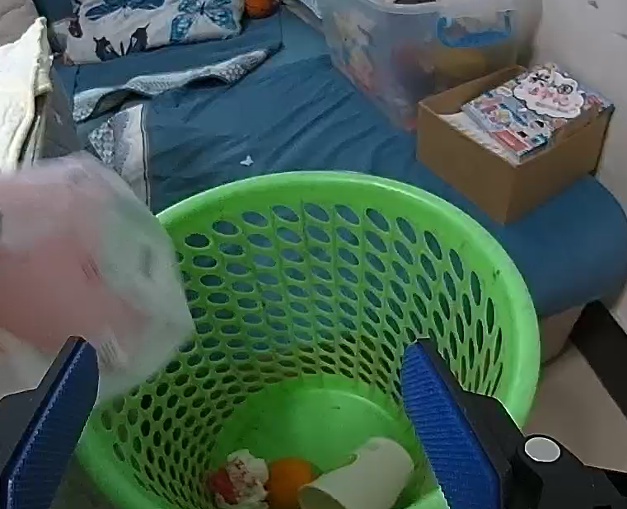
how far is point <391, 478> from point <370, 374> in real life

It's about 11.2 centimetres.

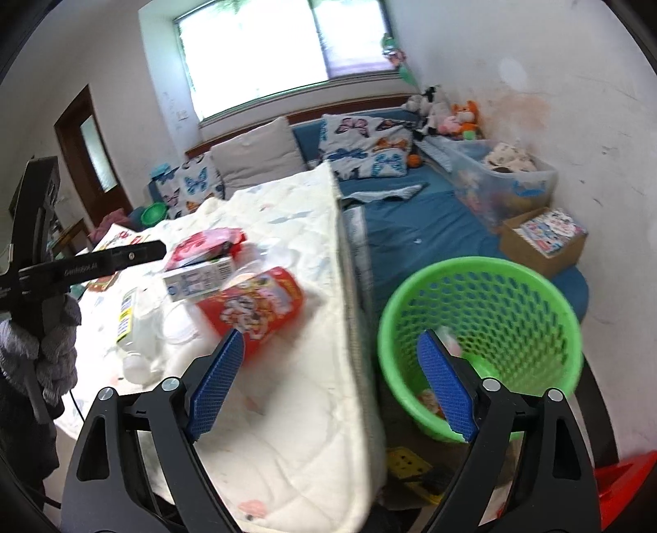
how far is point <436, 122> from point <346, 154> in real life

It's about 59.5 centimetres.

